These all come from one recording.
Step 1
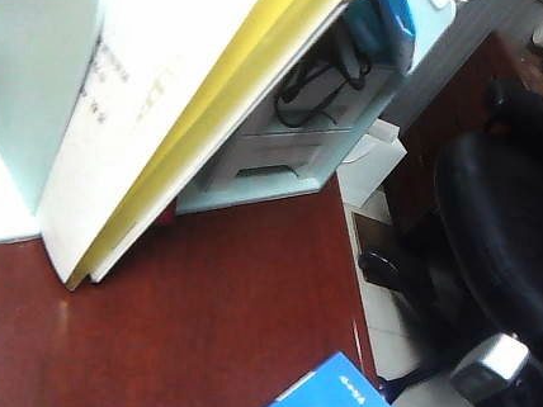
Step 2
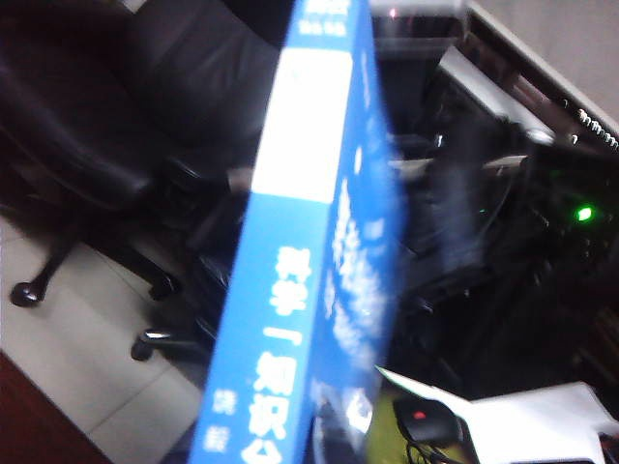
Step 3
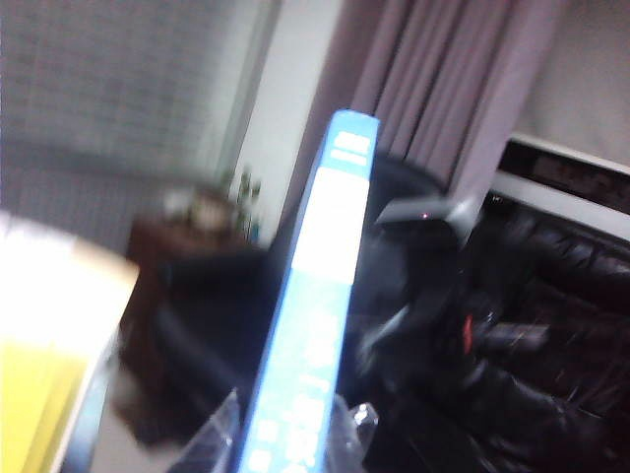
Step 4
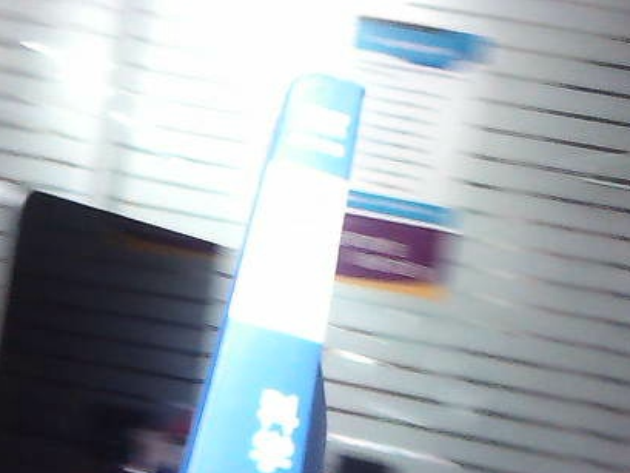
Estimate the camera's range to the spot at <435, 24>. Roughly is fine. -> 159cm
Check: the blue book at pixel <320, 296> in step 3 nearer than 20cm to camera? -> yes
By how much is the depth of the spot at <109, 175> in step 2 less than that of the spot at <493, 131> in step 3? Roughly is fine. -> 46cm
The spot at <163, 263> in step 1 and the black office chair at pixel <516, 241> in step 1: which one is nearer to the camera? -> the spot at <163, 263> in step 1
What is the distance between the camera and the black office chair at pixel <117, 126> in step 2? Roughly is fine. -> 116cm
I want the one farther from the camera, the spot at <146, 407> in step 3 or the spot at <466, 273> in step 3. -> the spot at <146, 407> in step 3
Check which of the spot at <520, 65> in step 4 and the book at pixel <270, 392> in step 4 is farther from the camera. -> the spot at <520, 65> in step 4
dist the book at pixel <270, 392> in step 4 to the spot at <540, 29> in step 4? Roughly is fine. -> 165cm
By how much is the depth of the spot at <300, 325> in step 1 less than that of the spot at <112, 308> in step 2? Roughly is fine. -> 98cm
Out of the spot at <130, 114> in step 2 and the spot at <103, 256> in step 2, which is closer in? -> the spot at <130, 114> in step 2
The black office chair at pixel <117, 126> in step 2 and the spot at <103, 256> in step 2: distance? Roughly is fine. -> 54cm
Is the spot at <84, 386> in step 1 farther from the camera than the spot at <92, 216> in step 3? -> no
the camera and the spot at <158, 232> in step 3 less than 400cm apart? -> yes
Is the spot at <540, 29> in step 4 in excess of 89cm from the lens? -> yes
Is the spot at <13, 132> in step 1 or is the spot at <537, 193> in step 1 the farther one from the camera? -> the spot at <537, 193> in step 1
